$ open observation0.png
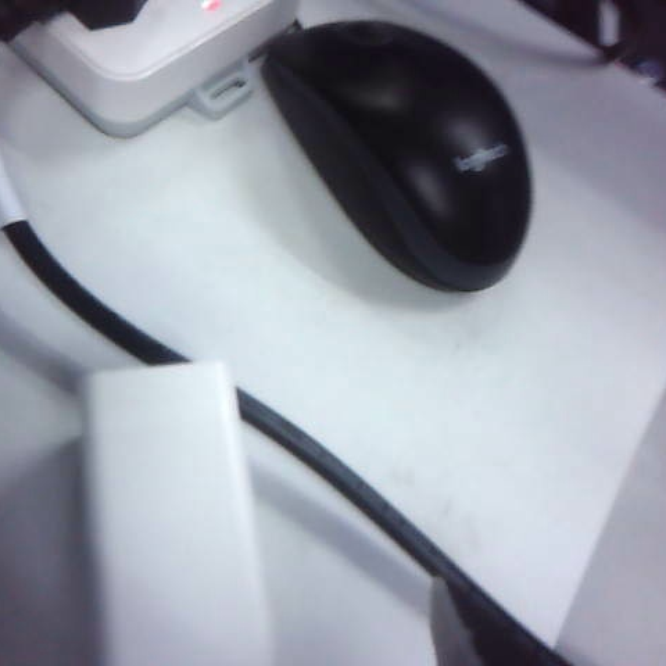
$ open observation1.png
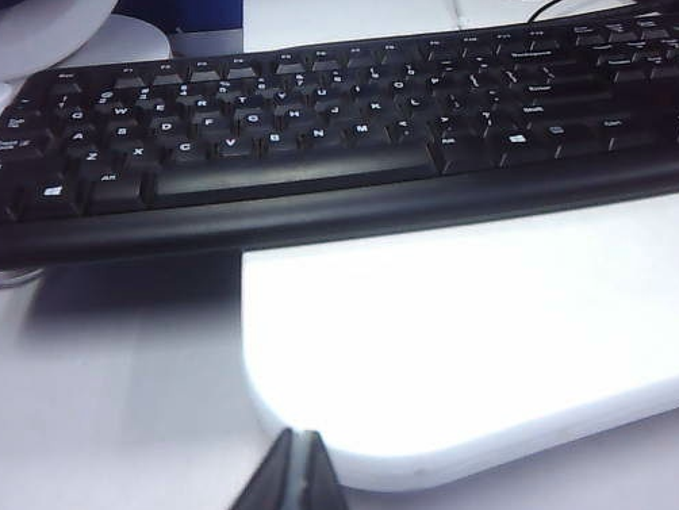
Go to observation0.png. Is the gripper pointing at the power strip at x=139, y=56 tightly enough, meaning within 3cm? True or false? False.
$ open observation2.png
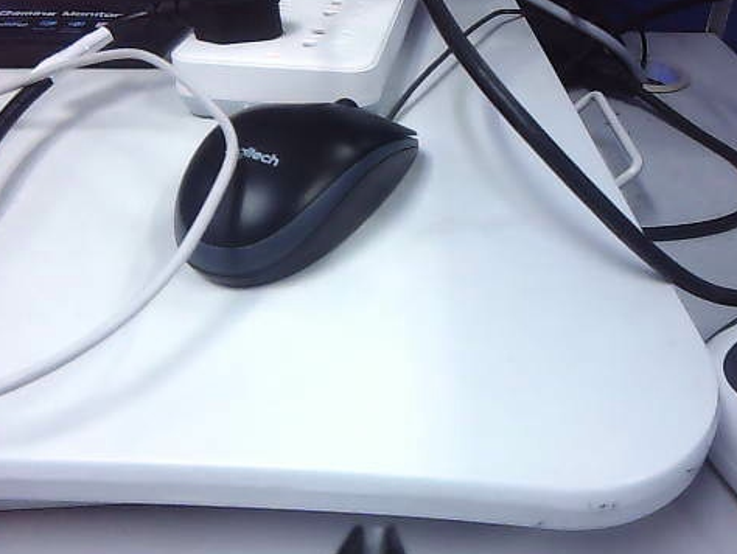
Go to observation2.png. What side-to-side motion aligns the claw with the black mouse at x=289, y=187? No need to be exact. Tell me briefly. 4cm to the left, approximately.
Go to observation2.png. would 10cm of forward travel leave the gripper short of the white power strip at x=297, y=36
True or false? True.
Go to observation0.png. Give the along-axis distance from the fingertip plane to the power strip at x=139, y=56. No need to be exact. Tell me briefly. Something like 13cm.
